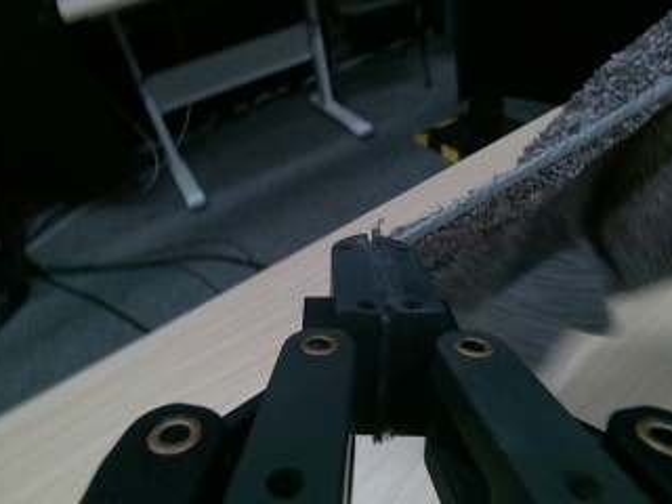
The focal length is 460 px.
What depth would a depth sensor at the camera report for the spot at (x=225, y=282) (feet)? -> Relative to the camera, the spot at (x=225, y=282) sits at a depth of 4.6 ft.
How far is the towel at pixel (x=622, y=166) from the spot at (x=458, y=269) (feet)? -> The spot at (x=458, y=269) lies at a distance from the towel at pixel (x=622, y=166) of about 0.3 ft.
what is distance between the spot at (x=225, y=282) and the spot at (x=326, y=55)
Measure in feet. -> As the crow flies, the spot at (x=225, y=282) to the spot at (x=326, y=55) is 3.9 ft.
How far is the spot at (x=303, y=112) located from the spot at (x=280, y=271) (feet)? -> The real-world distance between the spot at (x=303, y=112) and the spot at (x=280, y=271) is approximately 6.2 ft.
